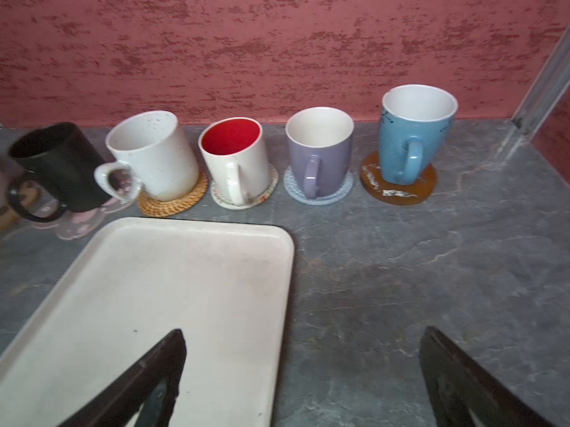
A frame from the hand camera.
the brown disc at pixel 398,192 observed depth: 12.8 in
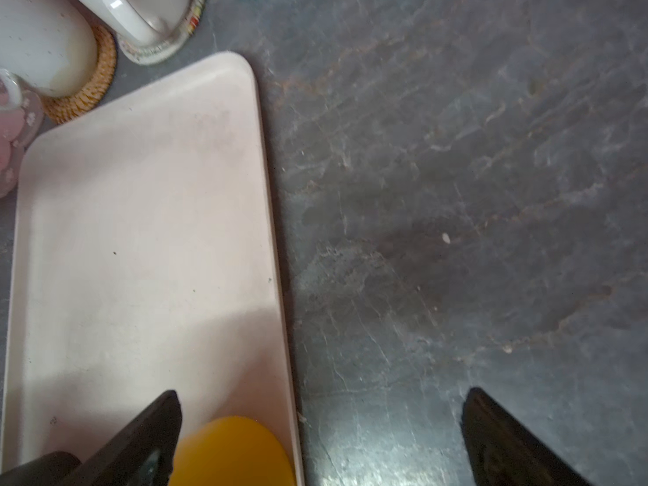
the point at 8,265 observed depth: 11.8 in
